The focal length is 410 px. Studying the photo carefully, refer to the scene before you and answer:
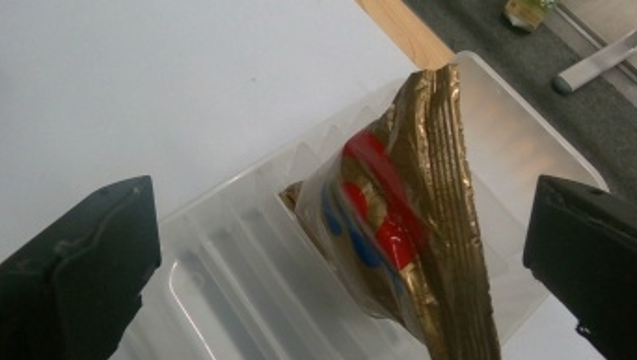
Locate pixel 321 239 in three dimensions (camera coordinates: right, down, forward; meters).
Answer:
(0.001, 0.026, 0.179)

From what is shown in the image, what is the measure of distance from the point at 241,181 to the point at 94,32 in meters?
0.17

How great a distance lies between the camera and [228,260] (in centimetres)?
26.3

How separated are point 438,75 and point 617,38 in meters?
1.64

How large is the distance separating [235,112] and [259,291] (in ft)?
0.44

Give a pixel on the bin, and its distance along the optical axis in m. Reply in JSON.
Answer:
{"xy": [231, 290], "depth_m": 0.256}

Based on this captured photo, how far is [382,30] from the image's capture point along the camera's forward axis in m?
0.36

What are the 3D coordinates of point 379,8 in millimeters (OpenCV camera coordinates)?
(60, -170, 399)

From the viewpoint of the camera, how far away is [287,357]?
0.813 ft

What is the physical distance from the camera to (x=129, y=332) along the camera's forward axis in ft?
0.78

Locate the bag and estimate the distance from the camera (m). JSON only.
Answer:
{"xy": [416, 217], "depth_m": 0.103}

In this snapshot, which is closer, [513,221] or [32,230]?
[32,230]

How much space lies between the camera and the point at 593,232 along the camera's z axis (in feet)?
0.24

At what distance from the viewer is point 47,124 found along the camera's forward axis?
0.28 m

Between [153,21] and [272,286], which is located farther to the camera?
[153,21]

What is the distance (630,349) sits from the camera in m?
0.07

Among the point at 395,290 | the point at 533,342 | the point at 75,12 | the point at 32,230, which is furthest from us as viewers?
the point at 75,12

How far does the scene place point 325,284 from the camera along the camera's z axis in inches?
10.53

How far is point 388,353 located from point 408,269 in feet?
0.57
